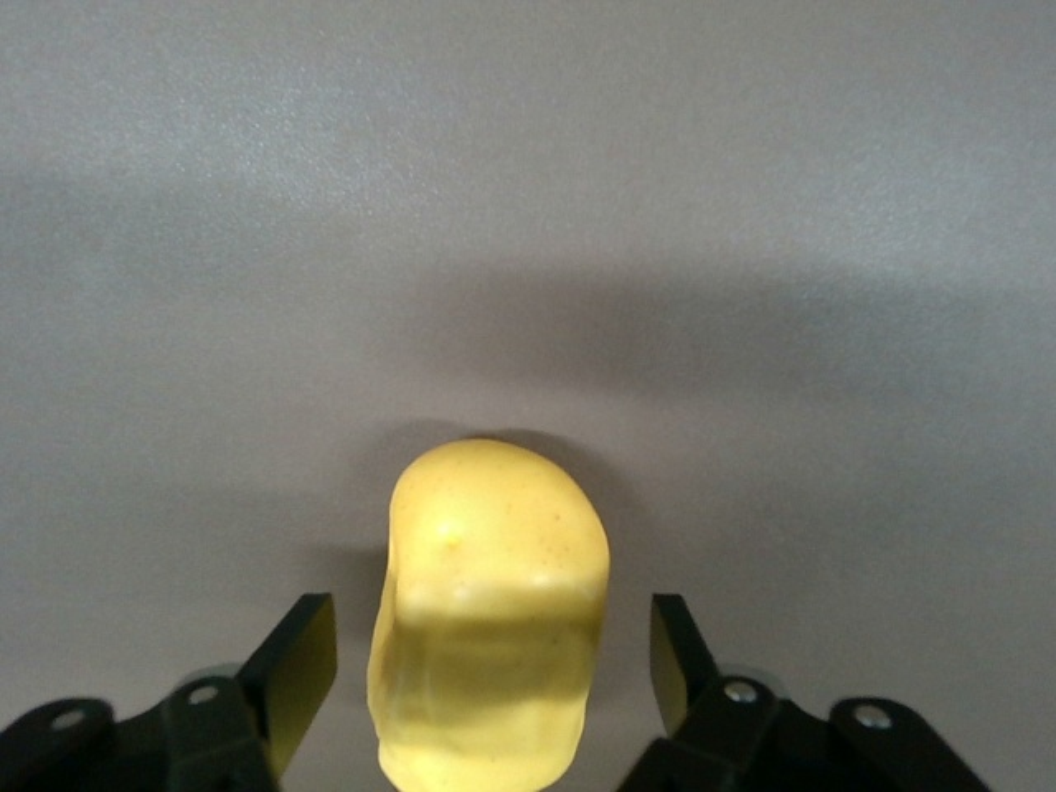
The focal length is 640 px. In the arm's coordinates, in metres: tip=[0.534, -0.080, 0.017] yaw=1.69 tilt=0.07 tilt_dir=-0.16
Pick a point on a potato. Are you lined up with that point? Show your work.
Potato: at (490, 612)
Going straight down, the gripper lands at: (492, 644)
Error right in the picture ~ 0.002 m
Error up in the picture ~ 0.025 m
Picture right, in the arm's axes = (cos(yaw), sin(yaw)) = (cos(1.69), sin(1.69)) = (-0.119, 0.993)
Picture up, in the arm's axes = (-sin(yaw), cos(yaw)) = (-0.993, -0.119)
Move = error right * picture right + error up * picture up = 0.002 * (-0.119, 0.993) + 0.025 * (-0.993, -0.119) = (-0.025, -0.001) m
New position = tip + move = (0.534, -0.080) + (-0.025, -0.001) = (0.509, -0.081) m
Distance to move = sqrt((-0.025)**2 + (-0.001)**2) = 0.025 m
Lined up (within 0.02 m)? 0.025 >= 0.02, so no
